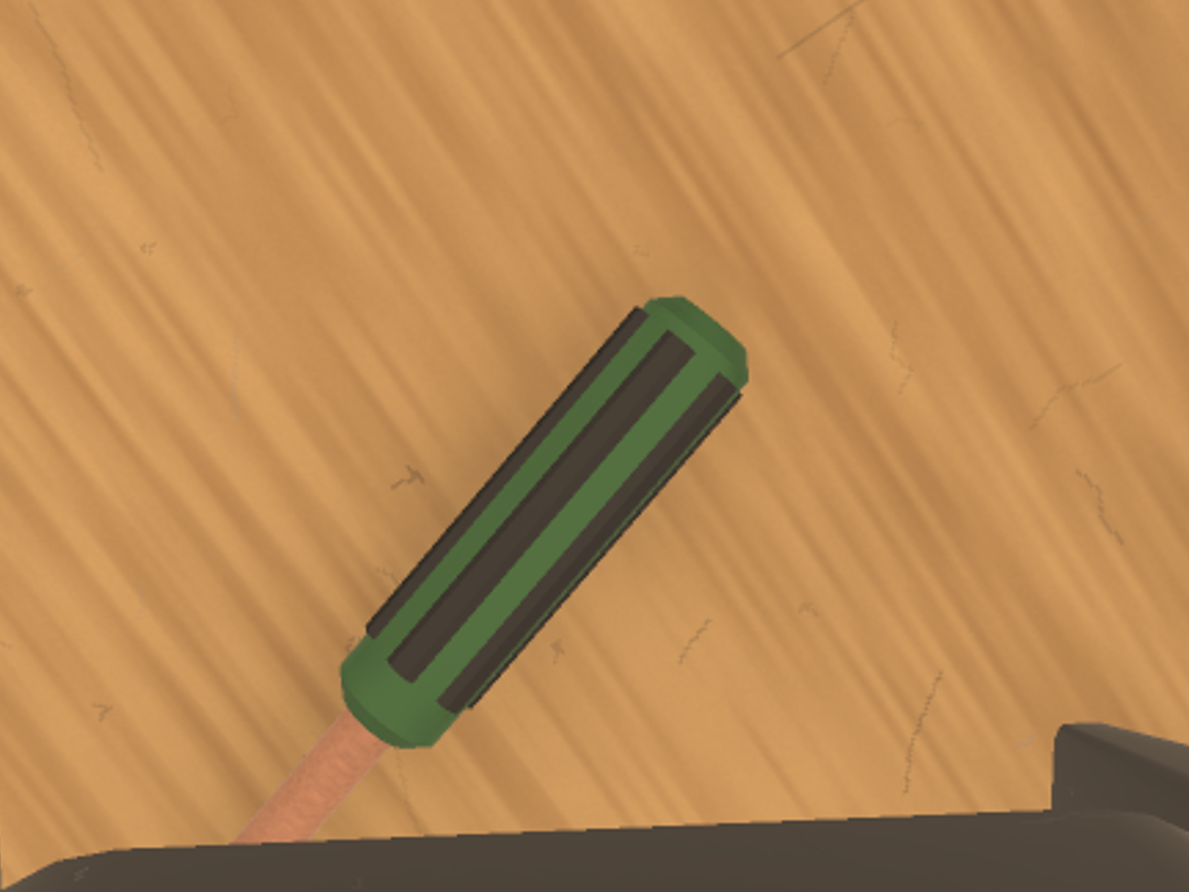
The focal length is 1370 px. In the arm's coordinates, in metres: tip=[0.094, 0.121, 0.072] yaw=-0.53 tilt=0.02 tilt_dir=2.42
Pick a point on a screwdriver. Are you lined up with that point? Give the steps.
Screwdriver: pixel (518, 549)
Spot straight below the gripper: (504, 632)
Error right in the image ≈ 0.002 m
Error up in the image ≈ 0.012 m
Image right, in the arm's axes = (cos(yaw), sin(yaw)) = (cos(-0.53), sin(-0.53)) = (0.863, -0.506)
Image up, in the arm's axes = (-sin(yaw), cos(yaw)) = (0.506, 0.863)
Move = error right × image right + error up × image up = 0.002 × (0.863, -0.506) + 0.012 × (0.506, 0.863) = (0.008, 0.009) m
Target = tip + move = (0.094, 0.121) + (0.008, 0.009) = (0.102, 0.130) m
Distance to move = √(0.008² + 0.009²) = 0.012 m
Lined up (within 0.02 m)? 0.012 < 0.02, so yes
